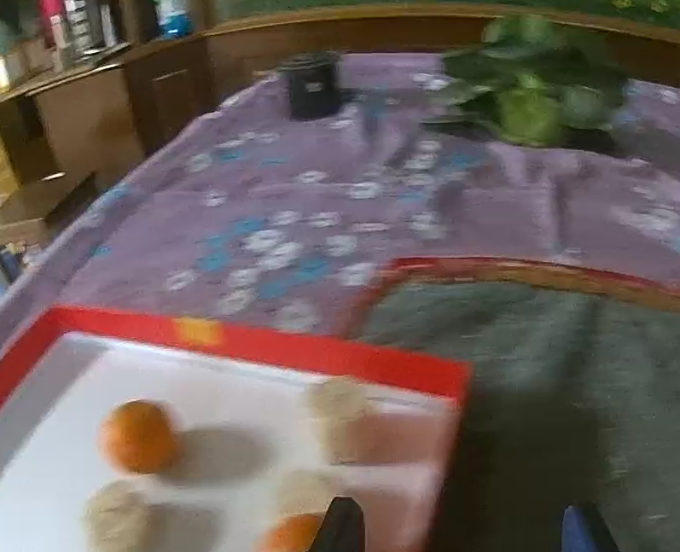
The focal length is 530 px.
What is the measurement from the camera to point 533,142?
0.403 meters

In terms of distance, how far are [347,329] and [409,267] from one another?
0.185 feet

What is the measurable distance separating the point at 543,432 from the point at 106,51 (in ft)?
5.521

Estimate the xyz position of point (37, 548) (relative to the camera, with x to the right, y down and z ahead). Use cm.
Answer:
(-14.2, 10.6, 18.3)

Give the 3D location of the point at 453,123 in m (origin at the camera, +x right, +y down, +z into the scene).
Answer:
(0.098, -0.145, 0.470)

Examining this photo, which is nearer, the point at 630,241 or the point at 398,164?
the point at 630,241

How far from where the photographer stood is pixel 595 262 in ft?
0.920

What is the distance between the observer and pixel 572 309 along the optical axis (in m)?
0.246

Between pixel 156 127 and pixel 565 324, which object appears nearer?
pixel 565 324

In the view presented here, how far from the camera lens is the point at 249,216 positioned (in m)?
0.385

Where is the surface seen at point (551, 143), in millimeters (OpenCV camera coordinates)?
(165, -114, 398)

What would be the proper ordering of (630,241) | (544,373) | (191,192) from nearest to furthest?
(544,373)
(630,241)
(191,192)

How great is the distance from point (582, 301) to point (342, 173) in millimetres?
228

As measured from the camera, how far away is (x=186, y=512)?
186 millimetres

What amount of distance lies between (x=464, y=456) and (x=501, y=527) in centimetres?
3.4

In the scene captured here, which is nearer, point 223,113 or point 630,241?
point 630,241

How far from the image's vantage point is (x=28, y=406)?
259mm

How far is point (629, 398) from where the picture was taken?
0.666 ft

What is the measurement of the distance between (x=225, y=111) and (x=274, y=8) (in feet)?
3.055

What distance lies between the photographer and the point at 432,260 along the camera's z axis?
0.292 metres

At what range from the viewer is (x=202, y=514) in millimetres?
185

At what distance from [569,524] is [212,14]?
5.165ft

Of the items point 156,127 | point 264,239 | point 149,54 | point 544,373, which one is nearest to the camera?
point 544,373
